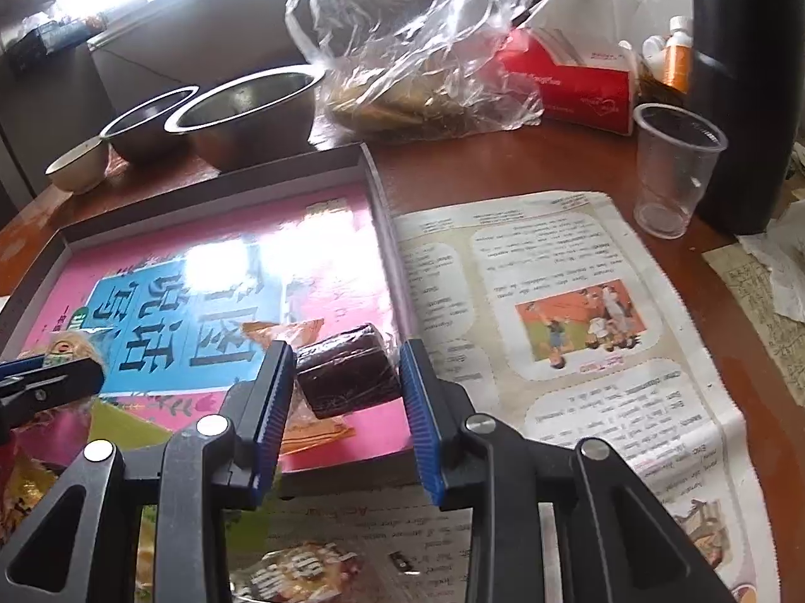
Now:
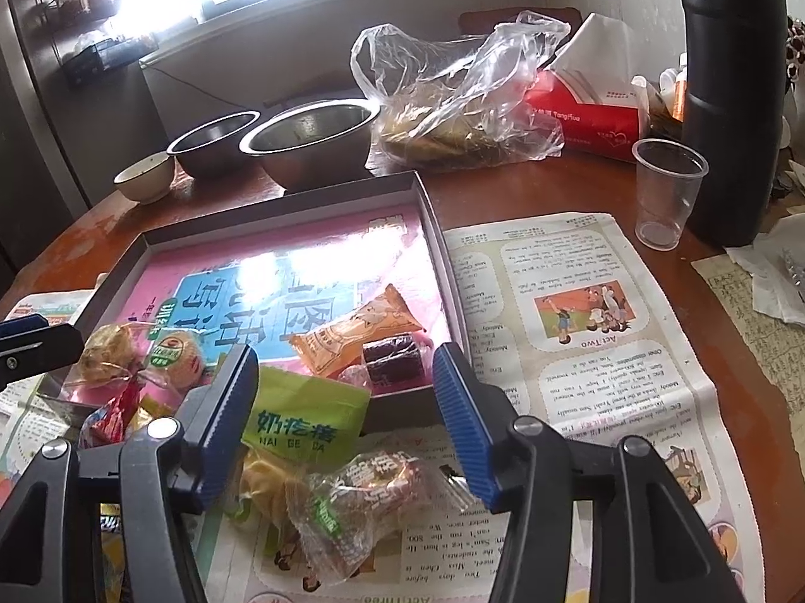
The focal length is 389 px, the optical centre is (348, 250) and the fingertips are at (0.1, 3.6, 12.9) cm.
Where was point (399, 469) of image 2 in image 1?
[326, 574]
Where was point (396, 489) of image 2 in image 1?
out of view
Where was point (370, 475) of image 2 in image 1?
[285, 584]
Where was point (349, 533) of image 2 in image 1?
out of view
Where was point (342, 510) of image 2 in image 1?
out of view
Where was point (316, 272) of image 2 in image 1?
[239, 273]
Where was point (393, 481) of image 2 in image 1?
[318, 591]
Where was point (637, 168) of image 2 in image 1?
[639, 138]
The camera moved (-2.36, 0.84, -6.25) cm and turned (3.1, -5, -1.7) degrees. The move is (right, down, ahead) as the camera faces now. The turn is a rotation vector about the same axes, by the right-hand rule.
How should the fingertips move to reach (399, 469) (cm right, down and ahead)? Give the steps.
In image 1: (326, 574)
Lens distortion: too large to triangulate
Depth by eye ≈ 14.4 cm
Right of the camera ≈ 2.2 cm
Down from the camera ≈ 9.2 cm
Offset = (right, down, depth) - fingertips = (2.2, 9.2, 14.4) - (0.1, 3.6, 12.9) = (2.1, 5.6, 1.5) cm
Would the fingertips close on that exact spot? no
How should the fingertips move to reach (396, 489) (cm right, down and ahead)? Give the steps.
In image 1: out of view, so can't triangulate
Depth by eye ≈ 13.6 cm
Right of the camera ≈ 2.0 cm
Down from the camera ≈ 9.8 cm
Offset = (right, down, depth) - fingertips = (2.0, 9.8, 13.6) - (0.1, 3.6, 12.9) = (1.9, 6.2, 0.7) cm
Would the fingertips close on that exact spot? no
